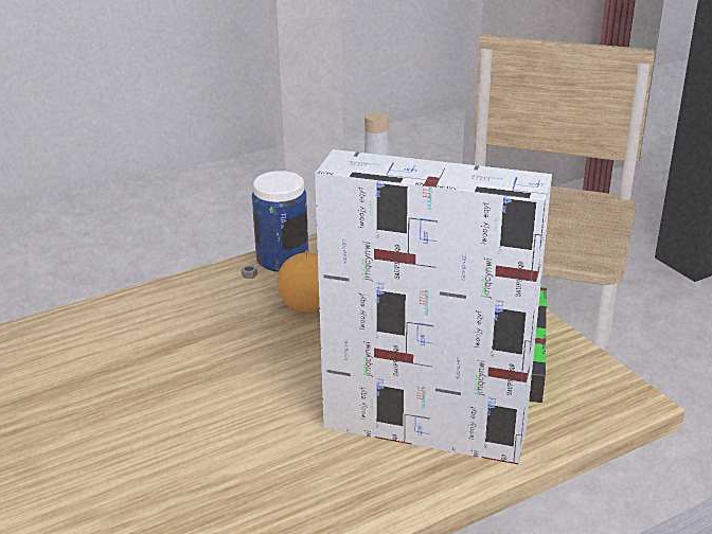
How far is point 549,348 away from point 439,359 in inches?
10.52

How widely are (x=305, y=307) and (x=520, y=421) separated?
35.8cm

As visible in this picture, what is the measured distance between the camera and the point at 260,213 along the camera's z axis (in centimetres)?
134.3

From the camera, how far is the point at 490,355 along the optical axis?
98.8 cm

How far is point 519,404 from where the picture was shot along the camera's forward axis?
1.008 metres

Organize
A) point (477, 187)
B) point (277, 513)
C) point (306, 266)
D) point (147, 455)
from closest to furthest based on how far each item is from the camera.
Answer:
point (477, 187) < point (277, 513) < point (147, 455) < point (306, 266)

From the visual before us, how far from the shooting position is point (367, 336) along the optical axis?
1020 mm

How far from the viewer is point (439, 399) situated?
3.396 feet

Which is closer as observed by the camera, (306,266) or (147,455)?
(147,455)

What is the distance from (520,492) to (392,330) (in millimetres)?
217

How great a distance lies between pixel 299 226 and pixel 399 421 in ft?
1.267

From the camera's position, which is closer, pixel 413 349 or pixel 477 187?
pixel 477 187

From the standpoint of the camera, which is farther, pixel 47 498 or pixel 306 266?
pixel 306 266

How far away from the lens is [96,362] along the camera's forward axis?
1.210 meters

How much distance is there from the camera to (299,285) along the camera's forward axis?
1.255 meters

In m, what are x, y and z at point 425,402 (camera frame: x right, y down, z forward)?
(0.072, 0.141, 1.042)

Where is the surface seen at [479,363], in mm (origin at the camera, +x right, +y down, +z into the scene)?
(123, 97, 997)

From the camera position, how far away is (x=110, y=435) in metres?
1.094

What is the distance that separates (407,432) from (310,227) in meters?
1.924

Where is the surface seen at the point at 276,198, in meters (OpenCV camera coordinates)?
(-0.106, -0.091, 1.325)

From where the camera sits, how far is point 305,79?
272.5 cm

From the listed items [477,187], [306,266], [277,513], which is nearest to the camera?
[477,187]

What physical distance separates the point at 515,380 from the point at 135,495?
0.403 m
